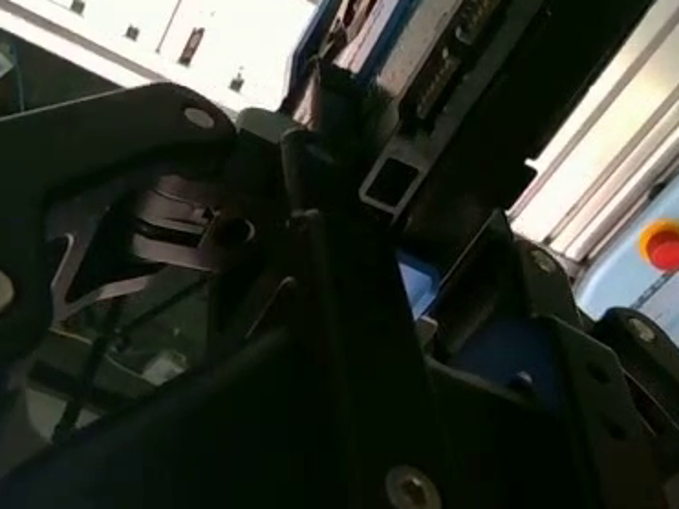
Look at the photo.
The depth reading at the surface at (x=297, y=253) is 9.4 cm.
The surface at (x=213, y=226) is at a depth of 10.9 cm.
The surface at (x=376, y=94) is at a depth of 13.1 cm.
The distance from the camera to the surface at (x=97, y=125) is 9.6 cm.
